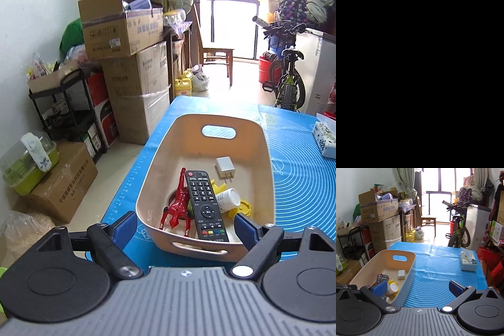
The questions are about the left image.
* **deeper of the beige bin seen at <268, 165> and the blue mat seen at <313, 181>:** the blue mat
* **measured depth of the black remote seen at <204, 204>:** 13.3 in
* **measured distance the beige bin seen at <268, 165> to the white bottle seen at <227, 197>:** 3.7 in
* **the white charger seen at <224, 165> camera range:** 17.7 in
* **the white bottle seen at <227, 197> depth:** 13.3 in
